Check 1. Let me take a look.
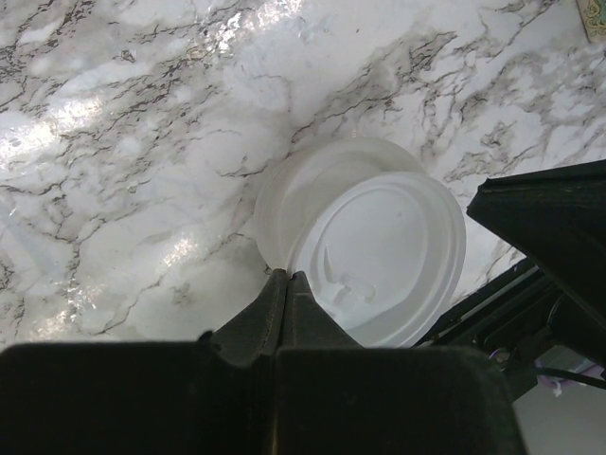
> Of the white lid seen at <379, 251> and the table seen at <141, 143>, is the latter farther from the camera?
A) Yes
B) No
A
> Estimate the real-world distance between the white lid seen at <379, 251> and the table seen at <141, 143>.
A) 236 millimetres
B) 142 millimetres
B
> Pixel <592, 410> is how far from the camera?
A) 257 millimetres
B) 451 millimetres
B
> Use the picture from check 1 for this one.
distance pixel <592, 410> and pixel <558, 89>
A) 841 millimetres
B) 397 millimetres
B
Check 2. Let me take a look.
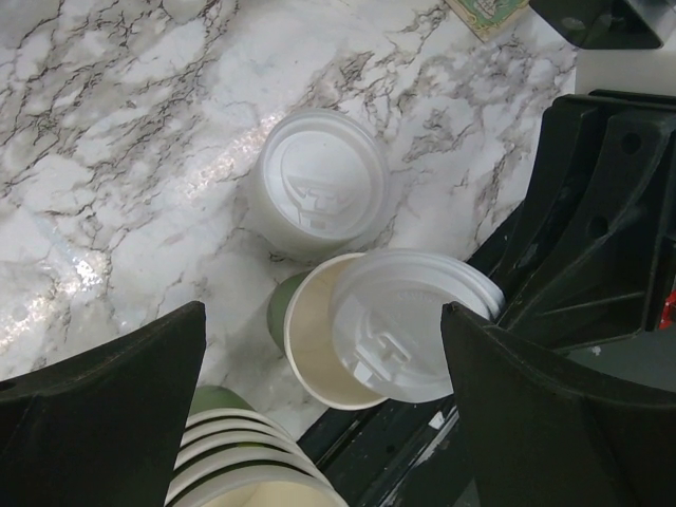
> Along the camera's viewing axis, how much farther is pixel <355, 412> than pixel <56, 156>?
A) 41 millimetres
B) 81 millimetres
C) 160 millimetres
B
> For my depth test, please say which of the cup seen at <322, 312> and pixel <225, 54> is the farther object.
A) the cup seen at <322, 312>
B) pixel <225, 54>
B
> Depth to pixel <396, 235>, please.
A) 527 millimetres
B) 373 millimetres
B
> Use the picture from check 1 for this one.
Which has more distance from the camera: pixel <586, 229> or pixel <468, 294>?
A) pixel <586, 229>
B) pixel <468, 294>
B
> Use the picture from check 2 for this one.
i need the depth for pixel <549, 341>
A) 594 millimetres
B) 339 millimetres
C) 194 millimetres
C
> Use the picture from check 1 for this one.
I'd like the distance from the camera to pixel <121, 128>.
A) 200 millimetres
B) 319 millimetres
A
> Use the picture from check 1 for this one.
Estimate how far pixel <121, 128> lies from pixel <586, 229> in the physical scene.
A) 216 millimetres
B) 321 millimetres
A
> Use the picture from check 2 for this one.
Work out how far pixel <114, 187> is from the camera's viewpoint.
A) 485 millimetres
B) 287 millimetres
B
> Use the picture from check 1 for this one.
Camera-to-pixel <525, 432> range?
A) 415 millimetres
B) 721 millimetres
A
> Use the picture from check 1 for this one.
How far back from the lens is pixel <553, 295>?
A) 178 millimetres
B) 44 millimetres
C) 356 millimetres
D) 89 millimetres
C
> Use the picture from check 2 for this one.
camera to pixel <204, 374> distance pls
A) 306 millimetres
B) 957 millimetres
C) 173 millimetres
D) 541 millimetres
A
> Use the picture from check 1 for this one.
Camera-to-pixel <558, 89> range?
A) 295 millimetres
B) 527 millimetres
A
